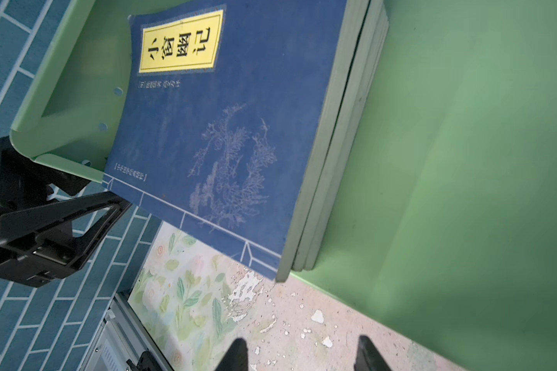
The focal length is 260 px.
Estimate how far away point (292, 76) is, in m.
0.119
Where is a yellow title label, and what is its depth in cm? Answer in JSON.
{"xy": [180, 43], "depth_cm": 17.2}
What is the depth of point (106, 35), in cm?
19.7
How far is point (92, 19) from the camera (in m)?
0.187
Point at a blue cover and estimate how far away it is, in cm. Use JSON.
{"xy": [208, 159], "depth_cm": 14.2}
